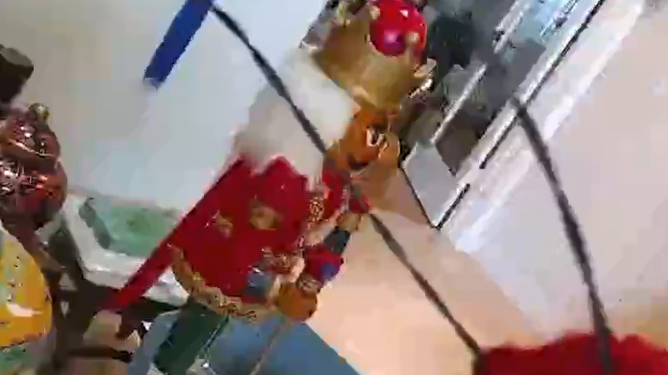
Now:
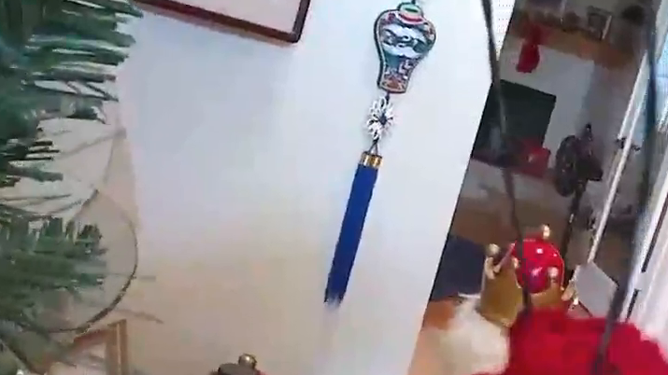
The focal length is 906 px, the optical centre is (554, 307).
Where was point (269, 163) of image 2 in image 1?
out of view
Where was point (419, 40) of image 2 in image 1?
out of view
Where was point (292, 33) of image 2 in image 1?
out of view
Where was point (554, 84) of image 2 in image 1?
out of view
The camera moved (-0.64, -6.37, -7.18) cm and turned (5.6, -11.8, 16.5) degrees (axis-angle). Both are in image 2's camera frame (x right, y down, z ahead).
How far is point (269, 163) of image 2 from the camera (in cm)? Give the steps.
Same point in image 1: out of view, so can't triangulate
Depth ≈ 175.9 cm
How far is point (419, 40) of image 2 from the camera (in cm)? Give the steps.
Same point in image 1: out of view, so can't triangulate
Depth ≈ 185.7 cm
